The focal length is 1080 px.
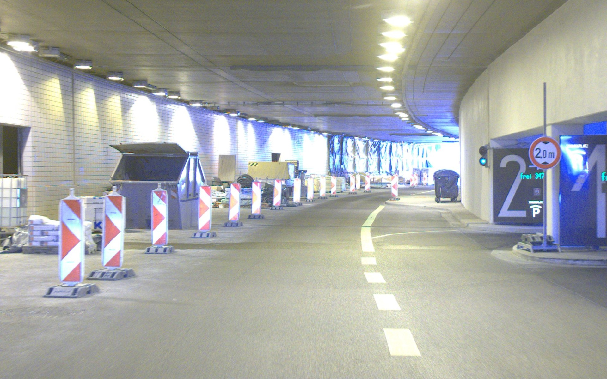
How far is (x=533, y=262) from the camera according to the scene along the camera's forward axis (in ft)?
62.2

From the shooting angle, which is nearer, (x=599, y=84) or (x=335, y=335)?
(x=335, y=335)

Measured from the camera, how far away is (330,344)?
9.69m

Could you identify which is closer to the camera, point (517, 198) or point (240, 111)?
point (517, 198)

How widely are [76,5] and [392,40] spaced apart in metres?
7.19

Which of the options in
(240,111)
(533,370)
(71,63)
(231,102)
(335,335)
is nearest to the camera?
(533,370)

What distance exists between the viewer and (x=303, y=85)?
37256 mm

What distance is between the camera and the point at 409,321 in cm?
1122

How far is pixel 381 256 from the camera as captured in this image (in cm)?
1977

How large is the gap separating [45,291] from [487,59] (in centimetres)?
1696

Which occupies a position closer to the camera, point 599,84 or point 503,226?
point 599,84

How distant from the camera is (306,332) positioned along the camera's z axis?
407 inches

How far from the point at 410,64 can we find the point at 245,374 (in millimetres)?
21758

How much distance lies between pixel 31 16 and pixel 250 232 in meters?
8.20

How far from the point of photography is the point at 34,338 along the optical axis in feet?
32.2

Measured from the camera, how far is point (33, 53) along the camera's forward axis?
85.7 ft

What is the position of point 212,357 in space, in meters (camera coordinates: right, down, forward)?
(-0.74, 1.42, 8.98)

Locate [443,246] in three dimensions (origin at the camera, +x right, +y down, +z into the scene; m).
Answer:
(2.95, 1.26, 22.50)

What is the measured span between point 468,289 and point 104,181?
20491 millimetres

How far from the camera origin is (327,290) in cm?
1404

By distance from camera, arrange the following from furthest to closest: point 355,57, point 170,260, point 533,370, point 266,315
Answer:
1. point 355,57
2. point 170,260
3. point 266,315
4. point 533,370

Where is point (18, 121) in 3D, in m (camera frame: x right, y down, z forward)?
(-6.64, -1.49, 25.40)

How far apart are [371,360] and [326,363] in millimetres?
438
